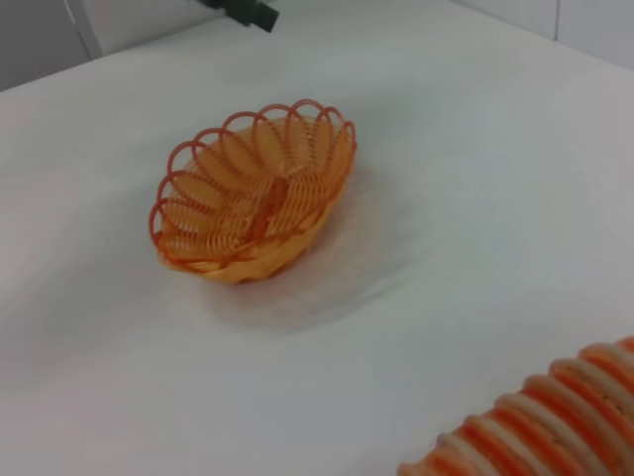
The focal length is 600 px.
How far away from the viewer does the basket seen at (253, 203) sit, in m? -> It's 0.44 metres away.
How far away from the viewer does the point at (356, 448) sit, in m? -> It's 0.28 metres away.
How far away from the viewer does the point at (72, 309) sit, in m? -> It's 0.40 metres away.
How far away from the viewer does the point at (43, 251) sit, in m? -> It's 0.46 metres away.
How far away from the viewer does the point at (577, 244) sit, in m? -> It's 0.36 metres away.
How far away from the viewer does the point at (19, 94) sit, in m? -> It's 0.75 metres away.
